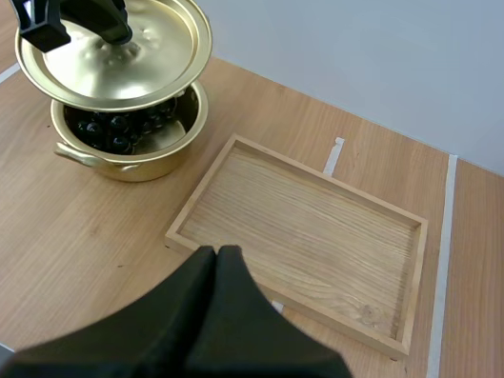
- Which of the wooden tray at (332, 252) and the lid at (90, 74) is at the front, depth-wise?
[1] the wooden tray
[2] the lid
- [2]
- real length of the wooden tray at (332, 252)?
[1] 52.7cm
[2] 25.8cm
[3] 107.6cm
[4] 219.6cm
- [2]
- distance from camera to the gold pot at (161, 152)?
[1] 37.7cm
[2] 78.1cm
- [1]
